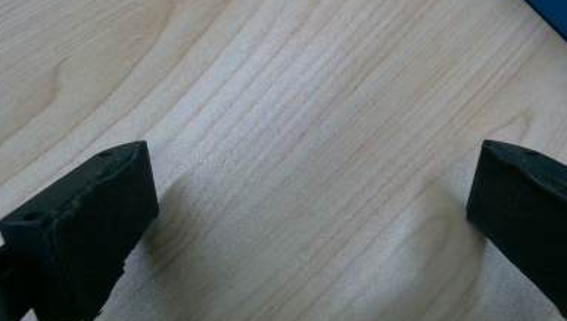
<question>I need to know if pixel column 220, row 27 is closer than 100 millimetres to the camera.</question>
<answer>no</answer>
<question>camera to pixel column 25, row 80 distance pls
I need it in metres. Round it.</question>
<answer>0.12 metres</answer>
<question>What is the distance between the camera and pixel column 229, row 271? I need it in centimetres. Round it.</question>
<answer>9 centimetres</answer>
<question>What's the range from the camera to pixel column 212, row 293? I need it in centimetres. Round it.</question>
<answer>9 centimetres</answer>
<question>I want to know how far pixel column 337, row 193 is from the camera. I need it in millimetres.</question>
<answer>99 millimetres</answer>
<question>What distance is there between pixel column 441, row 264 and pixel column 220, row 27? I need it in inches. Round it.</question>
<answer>4 inches</answer>
